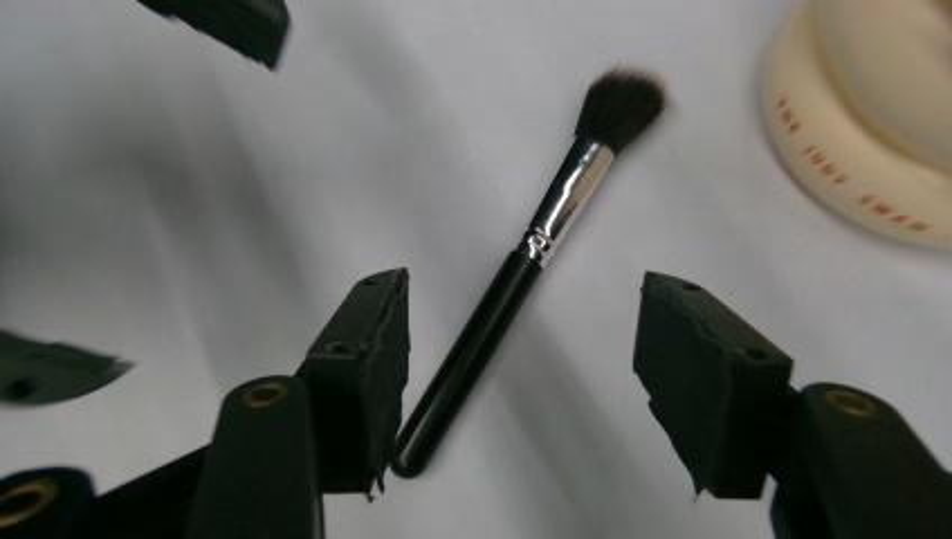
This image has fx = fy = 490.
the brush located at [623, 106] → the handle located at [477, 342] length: 9.3 cm.
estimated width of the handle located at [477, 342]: 1.1 cm.
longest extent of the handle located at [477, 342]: 7.5 cm.
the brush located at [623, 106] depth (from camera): 16.5 cm.
